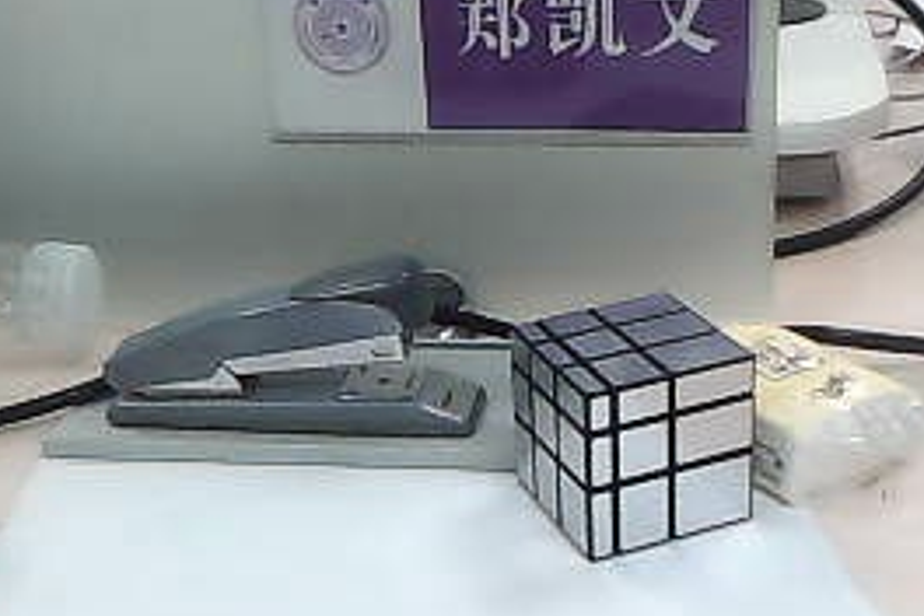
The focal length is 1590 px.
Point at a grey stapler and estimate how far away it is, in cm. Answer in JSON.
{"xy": [292, 358], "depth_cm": 55.9}
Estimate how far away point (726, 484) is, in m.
0.493
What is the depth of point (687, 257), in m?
0.614
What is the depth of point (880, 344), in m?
0.601
